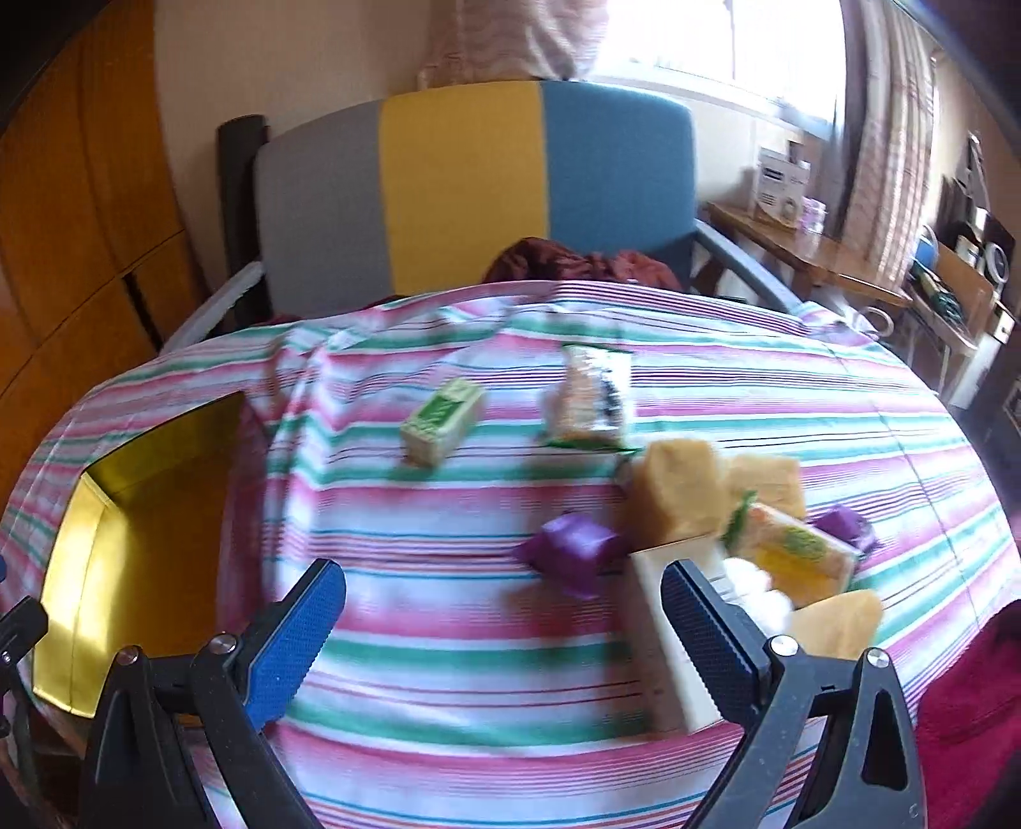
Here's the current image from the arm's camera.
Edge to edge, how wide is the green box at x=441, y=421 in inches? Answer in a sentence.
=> It measures about 1.6 in.
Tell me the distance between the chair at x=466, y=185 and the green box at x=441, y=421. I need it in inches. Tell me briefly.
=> Close to 28.8 in.
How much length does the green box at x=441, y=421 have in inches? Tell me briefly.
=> Somewhere around 3.2 in.
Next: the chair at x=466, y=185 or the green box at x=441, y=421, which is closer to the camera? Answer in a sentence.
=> Pretty sure it's the green box.
